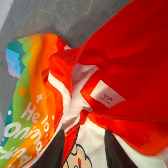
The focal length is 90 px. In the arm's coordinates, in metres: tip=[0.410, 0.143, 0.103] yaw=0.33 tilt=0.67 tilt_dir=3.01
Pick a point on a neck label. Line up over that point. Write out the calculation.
Neck label: pixel (107, 94)
Where the gripper would land: (105, 110)
Gap right in the image: about 0.002 m
Gap up in the image: about 0.024 m
Image right, in the arm's axes = (cos(yaw), sin(yaw)) = (cos(0.33), sin(0.33)) = (0.946, 0.324)
Image up, in the arm's axes = (-sin(yaw), cos(yaw)) = (-0.324, 0.946)
Move = gap right * image right + gap up * image up = 0.002 * (0.946, 0.324) + 0.024 * (-0.324, 0.946) = (-0.006, 0.023) m
Goal = tip + move = (0.410, 0.143) + (-0.006, 0.023) = (0.404, 0.166) m
Length of the move = sqrt((-0.006)^2 + 0.023^2) = 0.024 m
Lined up before moving (within 0.02 m)? 0.024 >= 0.02, so no
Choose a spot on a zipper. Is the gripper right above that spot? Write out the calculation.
Zipper: pixel (69, 127)
Where the gripper would land: (105, 110)
Gap right in the image: about -0.066 m
Gap up in the image: about -0.046 m
Image right, in the arm's axes = (cos(yaw), sin(yaw)) = (cos(0.33), sin(0.33)) = (0.946, 0.324)
Image up, in the arm's axes = (-sin(yaw), cos(yaw)) = (-0.324, 0.946)
Move = gap right * image right + gap up * image up = -0.066 * (0.946, 0.324) + (-0.046) * (-0.324, 0.946) = (-0.048, -0.065) m
Goal = tip + move = (0.410, 0.143) + (-0.048, -0.065) = (0.362, 0.078) m
Length of the move = sqrt((-0.048)^2 + (-0.065)^2) = 0.081 m
Lined up (within 0.02 m)? 0.081 >= 0.02, so no
